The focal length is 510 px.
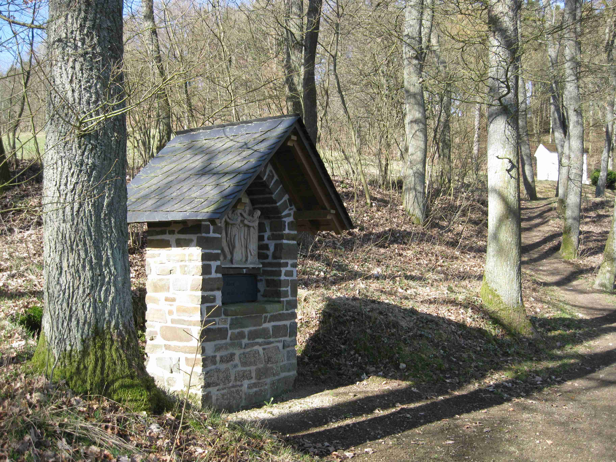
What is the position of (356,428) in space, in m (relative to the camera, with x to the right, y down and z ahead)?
(0.57, 2.31, 6.04)

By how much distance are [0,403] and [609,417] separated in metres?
7.03

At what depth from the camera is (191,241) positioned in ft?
19.9

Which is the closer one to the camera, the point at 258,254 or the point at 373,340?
the point at 258,254

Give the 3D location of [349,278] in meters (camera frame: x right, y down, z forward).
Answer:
(0.91, 1.04, 11.29)

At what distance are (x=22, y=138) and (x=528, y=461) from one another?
57.4 ft

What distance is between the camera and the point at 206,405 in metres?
5.93

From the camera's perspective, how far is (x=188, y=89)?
12180 millimetres

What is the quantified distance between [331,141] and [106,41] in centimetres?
1271

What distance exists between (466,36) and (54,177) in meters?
11.8

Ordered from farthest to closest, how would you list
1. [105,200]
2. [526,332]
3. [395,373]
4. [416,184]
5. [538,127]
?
1. [538,127]
2. [416,184]
3. [526,332]
4. [395,373]
5. [105,200]

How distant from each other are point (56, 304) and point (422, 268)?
1036cm

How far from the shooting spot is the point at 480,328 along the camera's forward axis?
9.84 metres

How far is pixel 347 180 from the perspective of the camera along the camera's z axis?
686 inches

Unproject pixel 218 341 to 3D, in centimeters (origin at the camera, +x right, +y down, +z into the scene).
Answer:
(-106, 131, 612)

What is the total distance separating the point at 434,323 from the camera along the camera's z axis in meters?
9.50

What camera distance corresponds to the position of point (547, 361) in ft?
30.7

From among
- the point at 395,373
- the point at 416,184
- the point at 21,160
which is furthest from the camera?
the point at 416,184

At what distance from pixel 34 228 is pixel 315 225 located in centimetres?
639

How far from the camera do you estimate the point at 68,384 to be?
4121 mm

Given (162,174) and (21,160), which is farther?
(21,160)

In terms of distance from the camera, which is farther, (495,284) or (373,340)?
(495,284)

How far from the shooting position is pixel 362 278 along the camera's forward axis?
11438 mm
